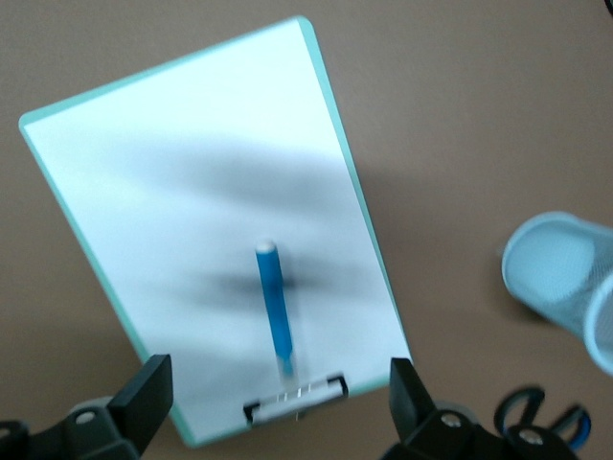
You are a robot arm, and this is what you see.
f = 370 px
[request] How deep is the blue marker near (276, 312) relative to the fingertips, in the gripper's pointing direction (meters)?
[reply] 0.138 m in the pointing direction.
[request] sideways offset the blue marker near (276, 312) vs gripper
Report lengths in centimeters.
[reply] 1.5 cm left, more or less.
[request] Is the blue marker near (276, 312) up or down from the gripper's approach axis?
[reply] Move down.
